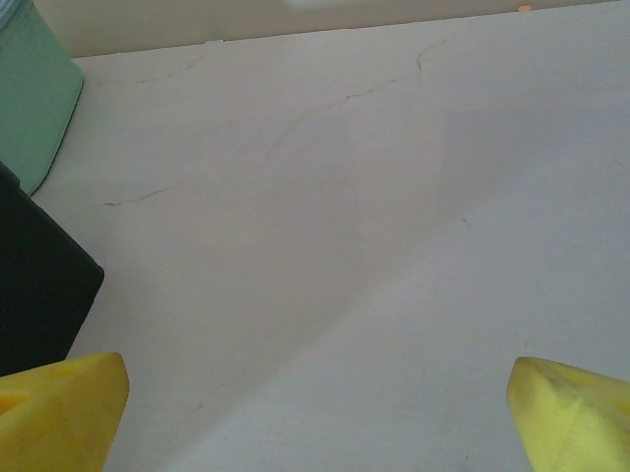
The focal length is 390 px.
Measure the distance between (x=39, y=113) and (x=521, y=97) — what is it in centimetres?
36.2

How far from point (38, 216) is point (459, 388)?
19.9 centimetres

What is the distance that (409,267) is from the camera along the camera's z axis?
0.190 meters

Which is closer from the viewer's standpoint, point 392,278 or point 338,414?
point 338,414

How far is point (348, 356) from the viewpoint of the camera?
167 mm

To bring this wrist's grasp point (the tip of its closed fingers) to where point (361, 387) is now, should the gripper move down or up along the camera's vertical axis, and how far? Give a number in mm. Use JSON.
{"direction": "down", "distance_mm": 29}

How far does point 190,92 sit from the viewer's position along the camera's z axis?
34.5 centimetres

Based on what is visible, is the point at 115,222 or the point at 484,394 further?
the point at 115,222

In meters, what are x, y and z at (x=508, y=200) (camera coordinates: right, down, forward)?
(0.104, -0.019, 0.205)

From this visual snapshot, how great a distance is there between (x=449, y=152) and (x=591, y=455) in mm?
194

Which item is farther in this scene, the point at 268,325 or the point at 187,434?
the point at 268,325

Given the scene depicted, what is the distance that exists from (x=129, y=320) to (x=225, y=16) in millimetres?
364

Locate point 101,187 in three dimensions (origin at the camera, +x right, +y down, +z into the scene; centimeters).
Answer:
(-15.3, -3.5, 27.8)

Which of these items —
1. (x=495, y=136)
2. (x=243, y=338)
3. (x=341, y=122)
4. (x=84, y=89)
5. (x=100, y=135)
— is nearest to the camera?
(x=243, y=338)

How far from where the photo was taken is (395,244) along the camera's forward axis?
7.87 inches

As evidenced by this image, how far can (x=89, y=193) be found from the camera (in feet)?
0.904

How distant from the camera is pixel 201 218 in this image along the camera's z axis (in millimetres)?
238

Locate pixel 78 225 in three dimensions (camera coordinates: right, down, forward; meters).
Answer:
(-0.156, -0.007, 0.255)

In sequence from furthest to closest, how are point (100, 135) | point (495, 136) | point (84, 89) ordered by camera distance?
point (84, 89) > point (100, 135) > point (495, 136)

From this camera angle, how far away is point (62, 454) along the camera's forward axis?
7.3 cm

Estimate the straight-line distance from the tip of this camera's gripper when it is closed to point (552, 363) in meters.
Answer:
0.053

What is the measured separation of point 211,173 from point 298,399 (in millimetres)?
166

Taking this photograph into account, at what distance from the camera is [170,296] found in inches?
8.03

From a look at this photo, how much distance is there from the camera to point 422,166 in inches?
9.15

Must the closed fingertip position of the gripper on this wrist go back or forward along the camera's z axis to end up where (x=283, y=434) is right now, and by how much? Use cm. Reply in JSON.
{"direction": "forward", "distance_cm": 5.8}

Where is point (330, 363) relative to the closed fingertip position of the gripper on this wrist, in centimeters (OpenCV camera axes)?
(0.6, 2.1, 7.3)

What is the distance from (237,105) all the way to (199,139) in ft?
0.153
